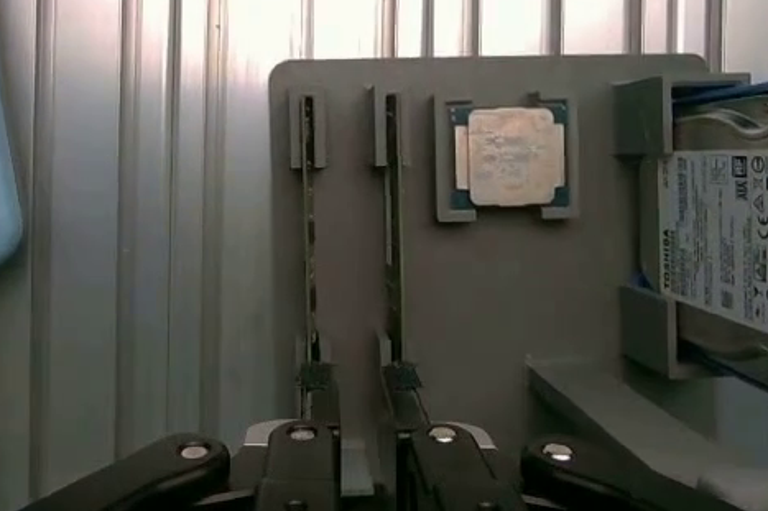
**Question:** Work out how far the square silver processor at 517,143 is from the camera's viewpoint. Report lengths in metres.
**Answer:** 0.285 m.

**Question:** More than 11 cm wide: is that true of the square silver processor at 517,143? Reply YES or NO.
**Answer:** NO.

